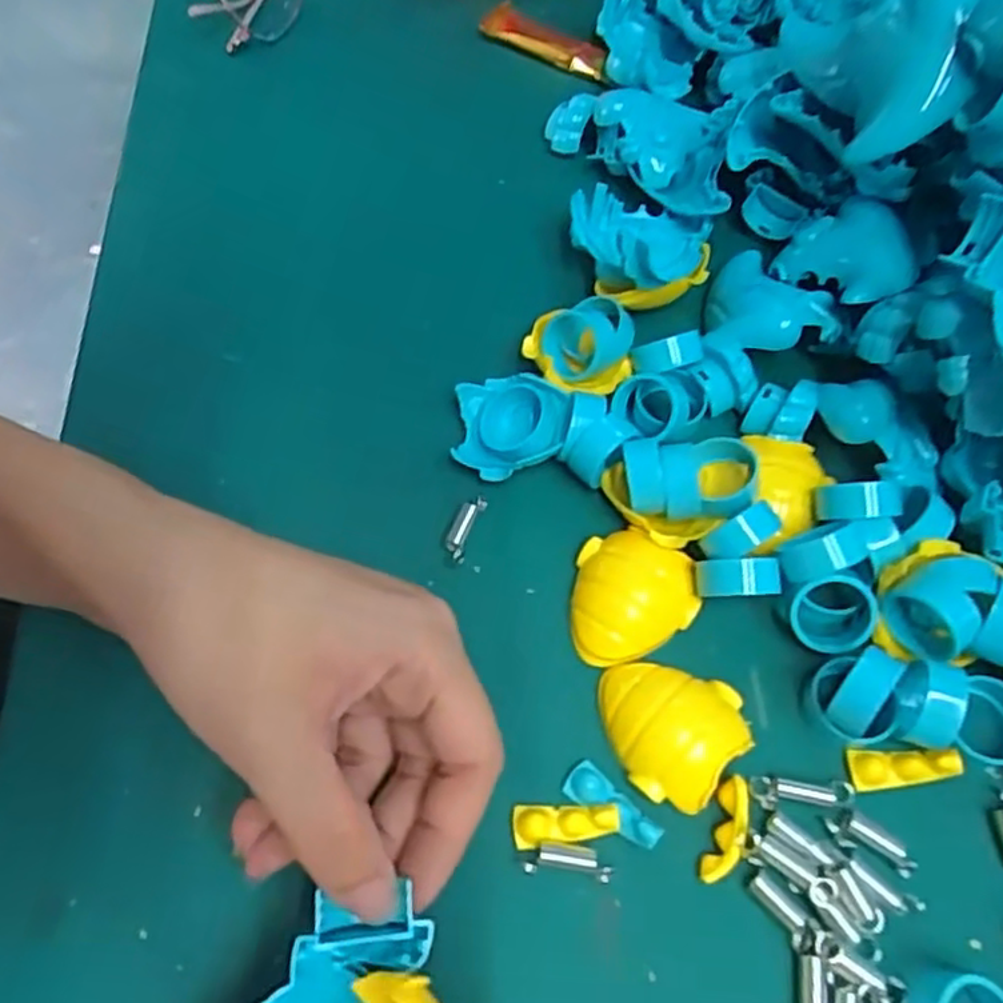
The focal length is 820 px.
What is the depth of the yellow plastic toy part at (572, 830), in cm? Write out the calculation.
Edges: (512, 828), (620, 826)
Real span: about 3.0 cm
Span in the image = sqrt((620 - 512)^2 + (828 - 826)^2) = 108 px
Distance from the camera = focal length * real span / span in the image = 820 * 3.0 / 108 = 22.8 cm
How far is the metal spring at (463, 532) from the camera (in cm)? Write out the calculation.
Edges: (479, 496), (450, 558)
Real span: about 2.3 cm
Span in the image = sqrt((479 - 450)^2 + (558 - 496)^2) = 68 px
Distance from the camera = focal length * real span / span in the image = 820 * 2.3 / 68 = 27.7 cm
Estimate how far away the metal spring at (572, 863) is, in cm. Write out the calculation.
Edges: (524, 859), (613, 871)
Real span: about 2.5 cm
Span in the image = sqrt((613 - 524)^2 + (871 - 859)^2) = 90 px
Distance from the camera = focal length * real span / span in the image = 820 * 2.5 / 90 = 22.8 cm
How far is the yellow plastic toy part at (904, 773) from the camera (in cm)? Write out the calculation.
Edges: (847, 770), (963, 770)
Real span: about 3.3 cm
Span in the image = 963 - 847 = 116 px
Distance from the camera = focal length * real span / span in the image = 820 * 3.3 / 116 = 23.3 cm
